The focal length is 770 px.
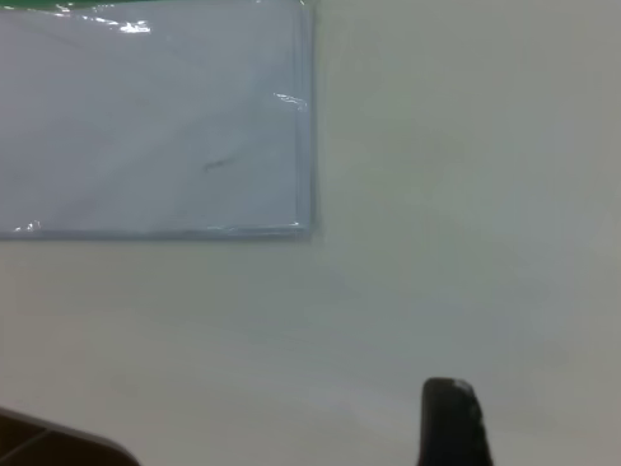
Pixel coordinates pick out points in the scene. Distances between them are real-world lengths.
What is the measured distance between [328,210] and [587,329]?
0.618 feet

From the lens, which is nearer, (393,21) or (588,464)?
(588,464)

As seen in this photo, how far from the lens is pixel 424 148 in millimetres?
573

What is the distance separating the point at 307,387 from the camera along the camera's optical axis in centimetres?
48.0

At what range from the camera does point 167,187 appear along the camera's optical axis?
0.552 metres

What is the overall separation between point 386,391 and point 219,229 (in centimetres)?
15.9

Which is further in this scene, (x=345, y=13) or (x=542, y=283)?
(x=345, y=13)

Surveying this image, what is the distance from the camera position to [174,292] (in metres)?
0.512

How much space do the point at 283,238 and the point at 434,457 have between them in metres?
0.436

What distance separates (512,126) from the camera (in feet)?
1.917

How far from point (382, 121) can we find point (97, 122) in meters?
0.213

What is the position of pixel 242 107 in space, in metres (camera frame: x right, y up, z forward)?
(-0.052, 0.096, 0.589)

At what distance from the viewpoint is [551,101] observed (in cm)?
59.7

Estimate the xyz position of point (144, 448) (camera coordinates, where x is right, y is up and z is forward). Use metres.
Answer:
(-0.097, -0.126, 0.459)

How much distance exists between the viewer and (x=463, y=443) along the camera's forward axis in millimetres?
102

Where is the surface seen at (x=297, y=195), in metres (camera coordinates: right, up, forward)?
(-0.010, 0.027, 0.552)

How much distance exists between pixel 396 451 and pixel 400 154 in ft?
0.712

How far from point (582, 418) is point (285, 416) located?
0.591ft

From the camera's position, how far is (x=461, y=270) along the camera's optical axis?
522mm

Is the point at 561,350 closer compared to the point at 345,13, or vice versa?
the point at 561,350

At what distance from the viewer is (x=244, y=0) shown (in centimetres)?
64.4
